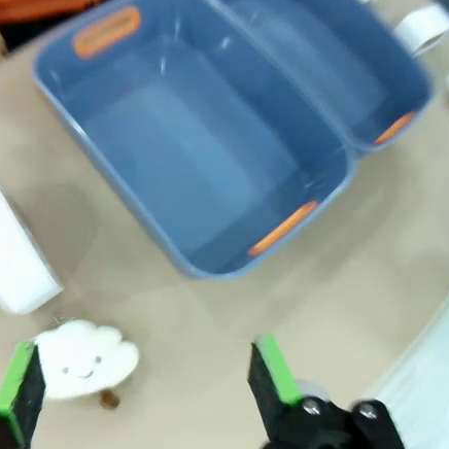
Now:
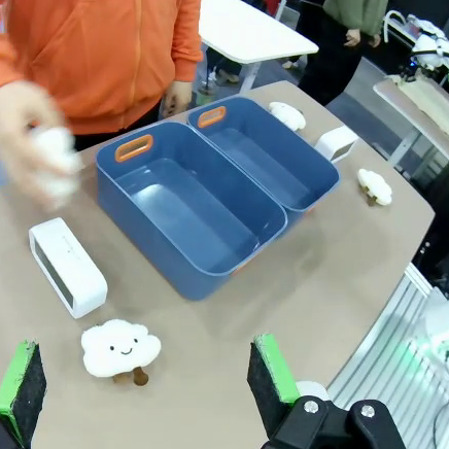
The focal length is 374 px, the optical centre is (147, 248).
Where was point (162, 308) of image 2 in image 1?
[148, 290]
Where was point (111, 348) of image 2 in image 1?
[65, 371]
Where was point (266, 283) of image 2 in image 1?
[309, 246]
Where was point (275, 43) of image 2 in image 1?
out of view
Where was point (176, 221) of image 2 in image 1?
[180, 145]
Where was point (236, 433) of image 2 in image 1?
out of view
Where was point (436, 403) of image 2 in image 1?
out of view
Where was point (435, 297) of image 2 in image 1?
out of view
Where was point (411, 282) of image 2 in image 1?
out of view
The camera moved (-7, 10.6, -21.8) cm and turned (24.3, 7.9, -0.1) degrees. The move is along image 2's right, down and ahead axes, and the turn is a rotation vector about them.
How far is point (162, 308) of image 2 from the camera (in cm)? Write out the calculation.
Match in image 1: (148, 290)
Lens distortion: small
Without the rotation = (148, 290) rotated by (-24.3, -7.9, 0.1) degrees = (91, 472)
Disparity in y = 472 - 308 = 164 px
Pixels from centre = 472 - 248 = 224 px
Depth = (focal length × move down - pixels from centre × move ahead) / disparity = (374 × 10.6 - 224 × (-21.8)) / 164 = (3964.4 - (-4883.2)) / 164 = 8847.6 / 164 = 53.9 cm
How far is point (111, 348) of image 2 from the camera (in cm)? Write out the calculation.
Match in image 1: (65, 371)
Lens distortion: too large to triangulate
Estimated depth ≈ 45.1 cm
